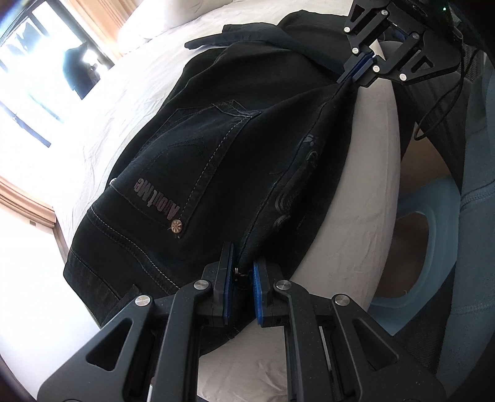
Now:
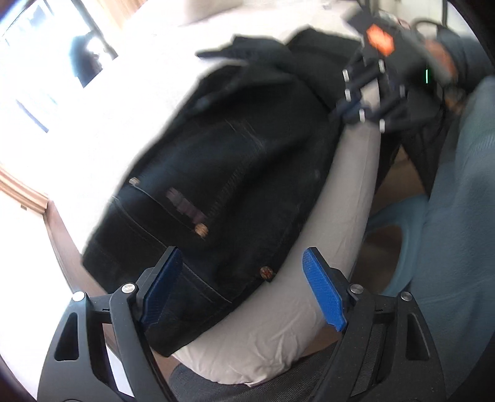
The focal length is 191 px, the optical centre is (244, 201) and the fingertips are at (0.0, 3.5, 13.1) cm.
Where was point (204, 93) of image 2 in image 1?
[188, 79]
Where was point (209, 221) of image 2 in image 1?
[184, 215]
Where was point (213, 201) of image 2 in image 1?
[189, 191]
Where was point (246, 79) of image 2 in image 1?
[232, 55]
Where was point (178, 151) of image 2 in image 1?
[158, 142]
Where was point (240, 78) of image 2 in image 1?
[225, 54]
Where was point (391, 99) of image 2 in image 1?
[406, 49]
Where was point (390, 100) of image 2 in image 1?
[406, 50]
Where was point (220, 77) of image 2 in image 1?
[207, 61]
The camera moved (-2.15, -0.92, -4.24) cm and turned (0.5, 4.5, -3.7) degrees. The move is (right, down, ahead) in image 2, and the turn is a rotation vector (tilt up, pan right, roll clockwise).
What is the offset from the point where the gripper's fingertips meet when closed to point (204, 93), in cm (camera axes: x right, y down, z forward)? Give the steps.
Match in image 1: (188, 79)
Lens distortion: too large to triangulate
Depth by eye ≈ 24.3 cm
Right of the camera ≈ -6.0 cm
Down from the camera ≈ -15.7 cm
Offset = (right, down, depth) - fingertips = (-6.0, -15.7, 24.3) - (0.0, 3.5, 13.1) = (-6.0, -19.2, 11.2) cm
Between the fingers? no
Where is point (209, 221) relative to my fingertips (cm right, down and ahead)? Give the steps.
Match in image 1: (184, 215)
Lens distortion: small
With the camera's turn undone = (184, 215) rotated by (-0.5, -4.5, 3.7) degrees = (166, 213)
Disparity in x = 166 - 209 = -43 px
Pixels from centre = 166 - 244 = -78 px
Depth = (focal length * move right - pixels from centre * move ahead) / disparity = (191 * (-2.15) - (-78) * (-4.24)) / (-43) = (-410.65 - 330.72) / (-43) = -741.37 / (-43) = 17.2 cm
Right of the camera ≈ -3.3 cm
Down from the camera ≈ 1.9 cm
Offset = (right, down, depth) - fingertips = (-3.3, 1.9, 17.2) - (0.0, 3.5, 13.1) = (-3.3, -1.6, 4.1) cm
Between the fingers? no
